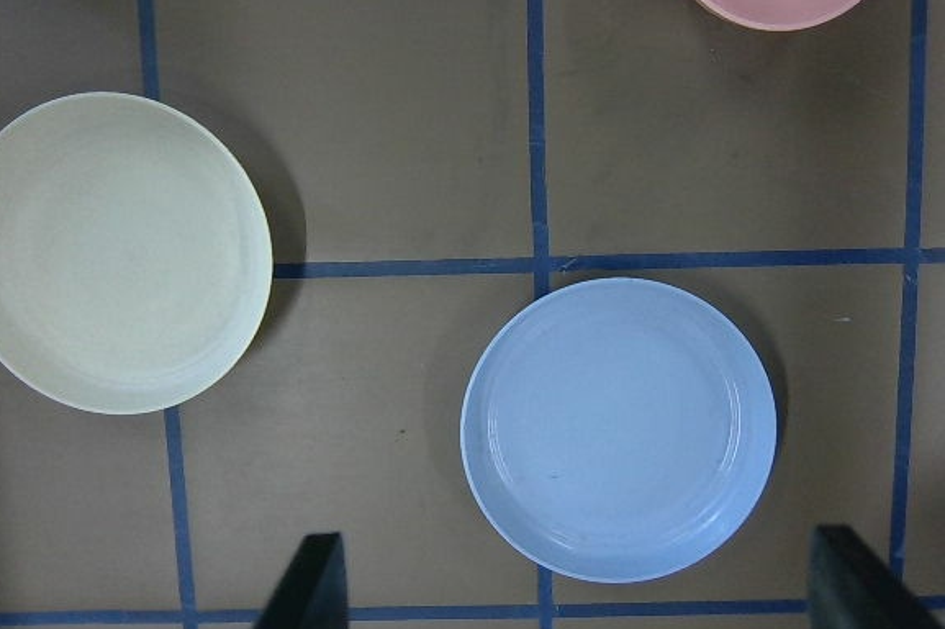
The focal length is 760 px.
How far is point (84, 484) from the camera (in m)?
0.516
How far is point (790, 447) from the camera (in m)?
0.508
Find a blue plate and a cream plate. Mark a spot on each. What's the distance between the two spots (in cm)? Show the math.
Blue plate: pixel (621, 429), depth ≈ 50.4 cm
Cream plate: pixel (122, 251), depth ≈ 49.0 cm
Difference in the image plane ≈ 34.4 cm
Depth difference = 50.4 - 49.0 = 1.4 cm
Distance = √(difference in the image plane² + depth difference²) = √(34.4² + 1.4²) = 34.4 cm
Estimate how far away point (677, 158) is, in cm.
48.6
